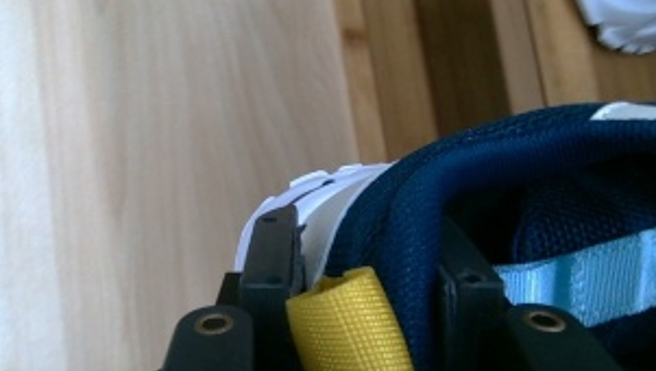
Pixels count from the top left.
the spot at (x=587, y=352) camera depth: 6.3 centimetres.
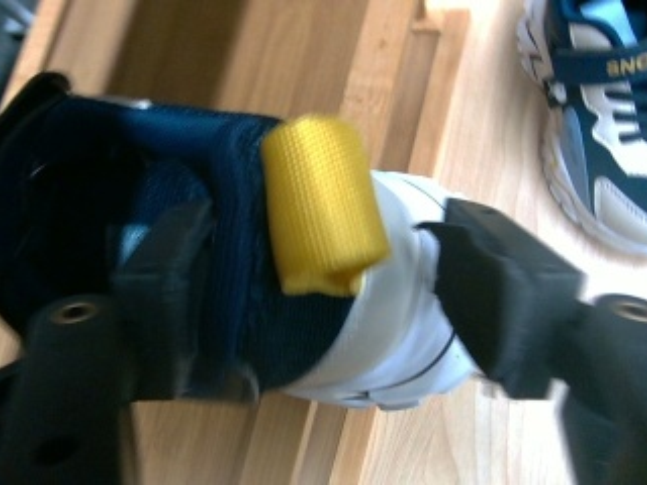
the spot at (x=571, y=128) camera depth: 29.4 centimetres.
